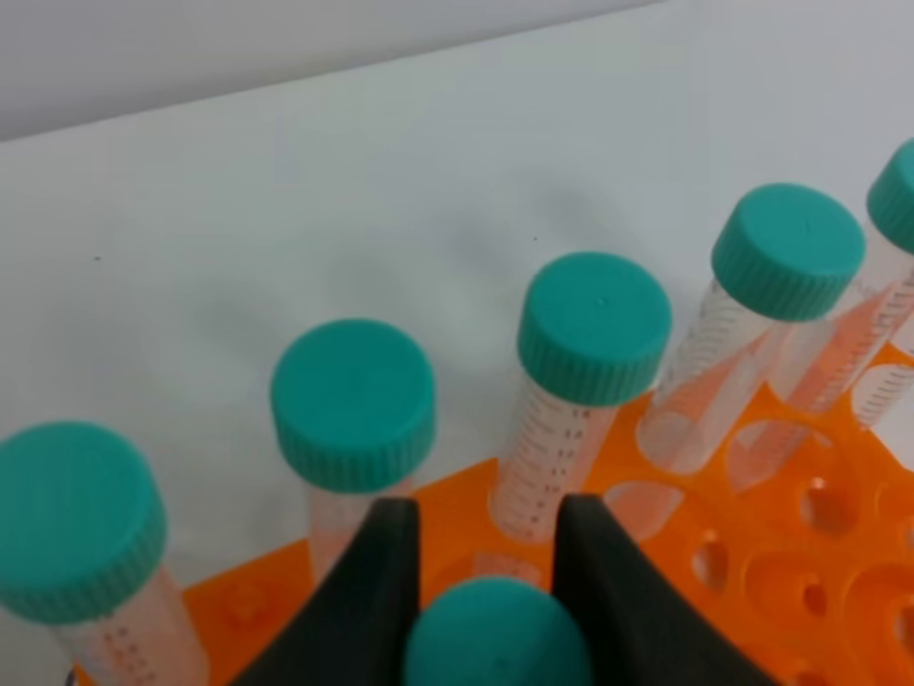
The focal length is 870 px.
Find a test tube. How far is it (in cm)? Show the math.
Position in the image: (494, 635)
Opposite edges: (412, 631), (579, 631)
Span in the image = 579 − 412 = 167 px
Actual span ≈ 1.9 cm
Distance = focal length × actual span / span in the image = 870 × 1.9 / 167 = 9.9 cm
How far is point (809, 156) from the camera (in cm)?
33.0
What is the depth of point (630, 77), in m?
0.35
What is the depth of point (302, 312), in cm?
26.4
